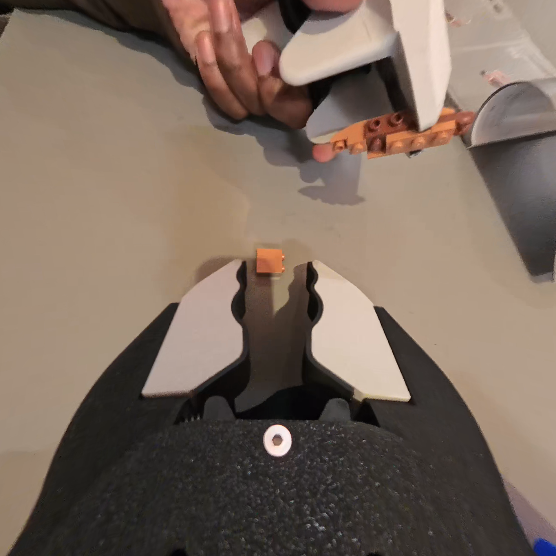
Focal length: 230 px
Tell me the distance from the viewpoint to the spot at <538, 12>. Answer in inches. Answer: 10.0
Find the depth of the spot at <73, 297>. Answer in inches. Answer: 5.6
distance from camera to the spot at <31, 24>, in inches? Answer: 7.5
